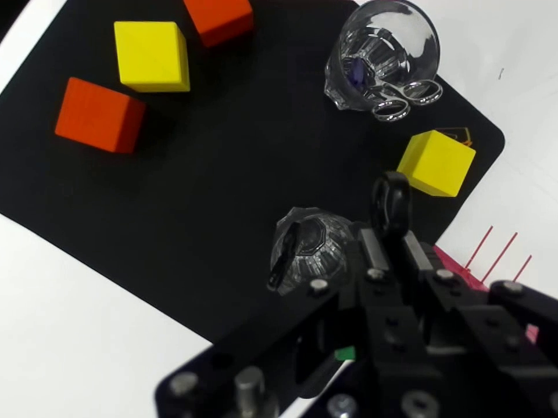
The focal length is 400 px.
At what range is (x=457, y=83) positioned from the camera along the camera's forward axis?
411 mm

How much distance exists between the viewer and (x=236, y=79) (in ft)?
1.302

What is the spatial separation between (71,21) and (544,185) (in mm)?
516

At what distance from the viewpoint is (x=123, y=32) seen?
0.338 metres

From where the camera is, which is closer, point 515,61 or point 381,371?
point 381,371

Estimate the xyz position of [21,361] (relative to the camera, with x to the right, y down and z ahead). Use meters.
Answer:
(-0.258, 0.154, 0.422)

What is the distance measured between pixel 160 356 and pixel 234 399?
38.0 cm

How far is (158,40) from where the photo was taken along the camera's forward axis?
0.340 meters

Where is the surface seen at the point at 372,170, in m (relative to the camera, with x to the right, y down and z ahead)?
(0.100, -0.041, 0.416)

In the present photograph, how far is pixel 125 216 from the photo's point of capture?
0.408 m

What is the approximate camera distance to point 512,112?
419 mm

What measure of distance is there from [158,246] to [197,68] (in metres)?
0.181

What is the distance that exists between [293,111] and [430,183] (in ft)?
0.504

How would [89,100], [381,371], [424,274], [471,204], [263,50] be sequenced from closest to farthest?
1. [381,371]
2. [424,274]
3. [89,100]
4. [263,50]
5. [471,204]

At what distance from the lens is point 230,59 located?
394 mm

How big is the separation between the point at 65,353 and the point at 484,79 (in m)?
0.524

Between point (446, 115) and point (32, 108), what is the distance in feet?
1.343

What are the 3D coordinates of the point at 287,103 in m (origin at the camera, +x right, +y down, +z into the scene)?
(0.009, -0.107, 0.402)

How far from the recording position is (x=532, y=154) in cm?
42.6

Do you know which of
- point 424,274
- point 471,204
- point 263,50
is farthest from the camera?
point 471,204

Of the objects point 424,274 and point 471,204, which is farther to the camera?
point 471,204

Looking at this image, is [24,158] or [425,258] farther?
[24,158]

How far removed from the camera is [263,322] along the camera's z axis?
104 mm
